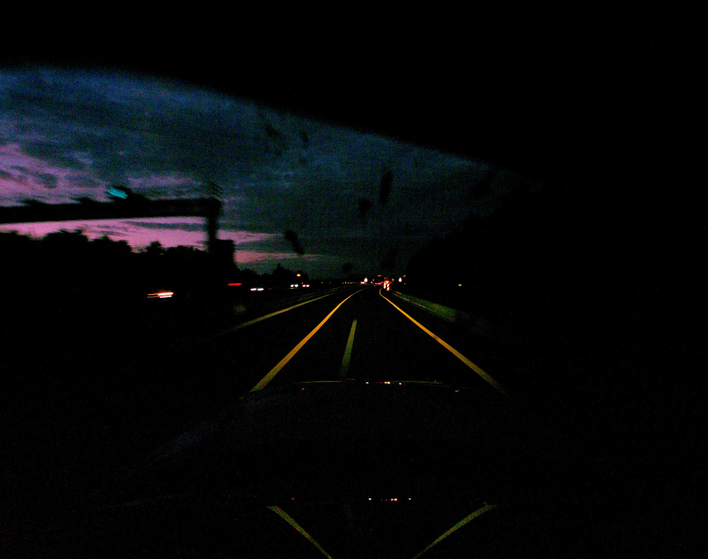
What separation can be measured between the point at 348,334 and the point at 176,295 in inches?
1298

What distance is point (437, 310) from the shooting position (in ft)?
36.4

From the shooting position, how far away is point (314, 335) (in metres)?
7.42

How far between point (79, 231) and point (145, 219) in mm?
47993

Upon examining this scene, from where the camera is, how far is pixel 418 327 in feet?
28.3

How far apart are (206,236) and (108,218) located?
22.5ft

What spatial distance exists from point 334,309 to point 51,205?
21.0 metres

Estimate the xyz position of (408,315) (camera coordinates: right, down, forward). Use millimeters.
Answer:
(2177, 1612, 11571)

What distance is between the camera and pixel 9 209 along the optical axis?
1725 centimetres

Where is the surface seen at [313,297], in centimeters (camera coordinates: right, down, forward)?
(-422, 178, 2472)

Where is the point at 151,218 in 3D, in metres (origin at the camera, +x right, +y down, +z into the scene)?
(-13.85, -3.92, 17.68)

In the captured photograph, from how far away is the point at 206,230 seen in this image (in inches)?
661

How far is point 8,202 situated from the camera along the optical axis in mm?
18129

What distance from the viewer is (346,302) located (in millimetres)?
19832

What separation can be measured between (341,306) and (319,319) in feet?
18.4

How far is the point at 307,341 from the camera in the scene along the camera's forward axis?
6688 mm

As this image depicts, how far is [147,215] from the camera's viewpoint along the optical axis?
55.9 feet
